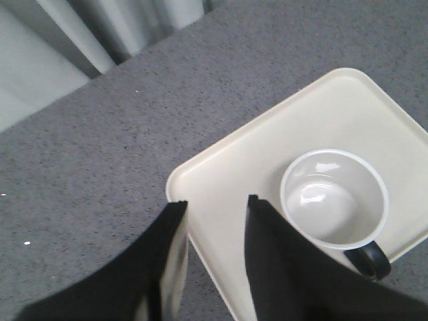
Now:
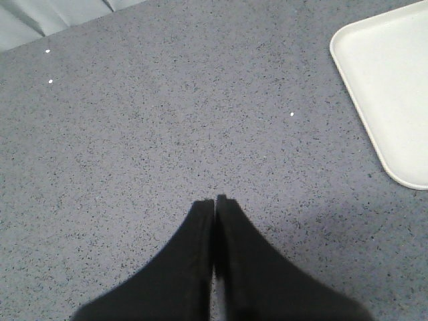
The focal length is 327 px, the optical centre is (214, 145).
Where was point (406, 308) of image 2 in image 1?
out of view
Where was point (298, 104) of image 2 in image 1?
hidden
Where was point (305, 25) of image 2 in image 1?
[140, 166]
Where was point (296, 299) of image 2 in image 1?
on the gripper
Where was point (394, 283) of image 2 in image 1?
out of view
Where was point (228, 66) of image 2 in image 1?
[71, 230]
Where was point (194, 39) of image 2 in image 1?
[26, 200]
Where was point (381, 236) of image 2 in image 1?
out of view
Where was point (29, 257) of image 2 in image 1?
out of view
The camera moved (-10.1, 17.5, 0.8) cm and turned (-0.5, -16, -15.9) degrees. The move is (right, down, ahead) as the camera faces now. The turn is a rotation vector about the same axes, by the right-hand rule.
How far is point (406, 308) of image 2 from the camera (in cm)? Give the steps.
In image 1: out of view, so can't triangulate
Depth by eye ≈ 27.3 cm
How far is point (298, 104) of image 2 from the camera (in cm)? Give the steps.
In image 1: hidden, so can't triangulate
Depth by eye ≈ 39.1 cm
